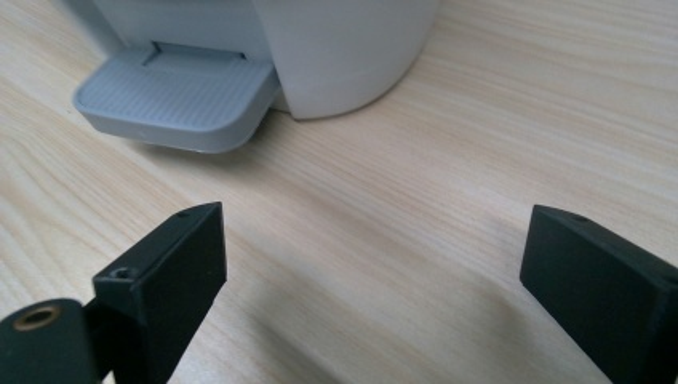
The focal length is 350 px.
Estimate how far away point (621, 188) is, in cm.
11.9
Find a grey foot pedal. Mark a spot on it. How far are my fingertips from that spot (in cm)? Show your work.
Where the fingertips would meet: pixel (365, 218), depth ≈ 11.2 cm
Grey foot pedal: pixel (175, 96), depth ≈ 11.7 cm
Ahead = object depth - fingertip depth = 11.7 - 11.2 = 0.5 cm
Right of the fingertips ≈ -6.4 cm
Down from the fingertips ≈ -4.1 cm
Straight-line distance = sqrt(ahead^2 + right^2 + down^2) = sqrt(0.5^2 + (-6.4)^2 + (-4.1)^2) = 7.6 cm
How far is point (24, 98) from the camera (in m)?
0.170
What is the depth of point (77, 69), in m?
0.179
